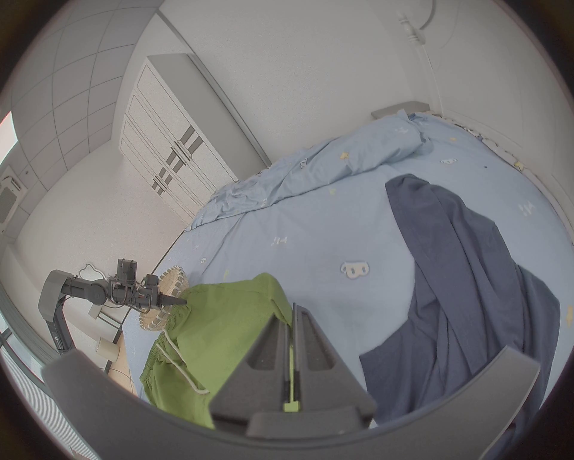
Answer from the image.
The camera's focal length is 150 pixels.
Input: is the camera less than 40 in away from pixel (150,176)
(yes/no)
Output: no
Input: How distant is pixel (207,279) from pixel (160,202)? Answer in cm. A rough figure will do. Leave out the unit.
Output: 233
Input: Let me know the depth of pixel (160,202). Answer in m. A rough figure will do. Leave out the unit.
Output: 1.99
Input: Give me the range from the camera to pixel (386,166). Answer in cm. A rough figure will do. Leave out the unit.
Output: 41
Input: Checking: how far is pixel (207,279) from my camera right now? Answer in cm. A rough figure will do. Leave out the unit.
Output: 49
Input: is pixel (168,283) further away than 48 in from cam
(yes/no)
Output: no
